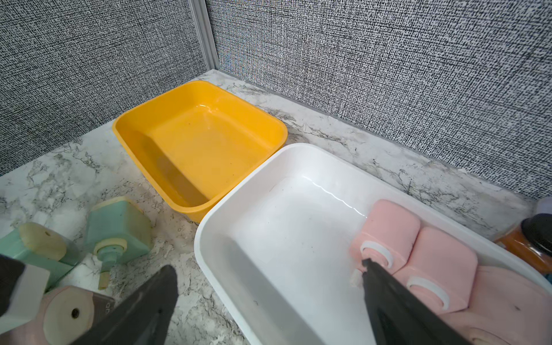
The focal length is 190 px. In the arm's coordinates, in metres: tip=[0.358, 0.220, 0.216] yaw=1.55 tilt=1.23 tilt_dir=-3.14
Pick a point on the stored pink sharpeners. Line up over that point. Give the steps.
Stored pink sharpeners: at (388, 227)
Spot straight below the gripper: (278, 331)
Offset right in the picture ≈ 0.138 m
Offset up in the picture ≈ 0.086 m
Picture right, in the arm's axes = (cos(yaw), sin(yaw)) = (cos(1.55), sin(1.55)) = (0.021, 1.000)
Picture up, in the arm's axes = (-sin(yaw), cos(yaw)) = (-1.000, 0.021)
Move = offset right × picture right + offset up × picture up = 0.138 × (0.021, 1.000) + 0.086 × (-1.000, 0.021) = (-0.083, 0.140) m
New position = tip + move = (0.358, 0.220) + (-0.083, 0.140) = (0.275, 0.360) m
Length of the move = √((-0.083)² + 0.140²) = 0.163 m
Already lined up (within 0.02 m)? 0.163 ≥ 0.02, so no
